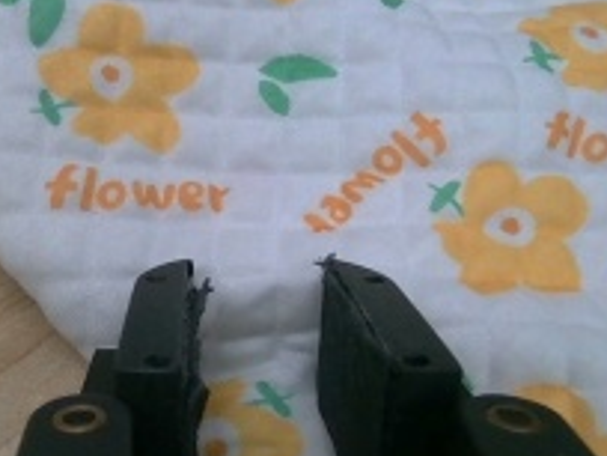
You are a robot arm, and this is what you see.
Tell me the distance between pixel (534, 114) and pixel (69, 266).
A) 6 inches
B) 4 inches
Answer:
B
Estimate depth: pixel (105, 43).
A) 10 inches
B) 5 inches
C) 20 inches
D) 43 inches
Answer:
B
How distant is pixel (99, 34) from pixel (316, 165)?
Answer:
2 inches
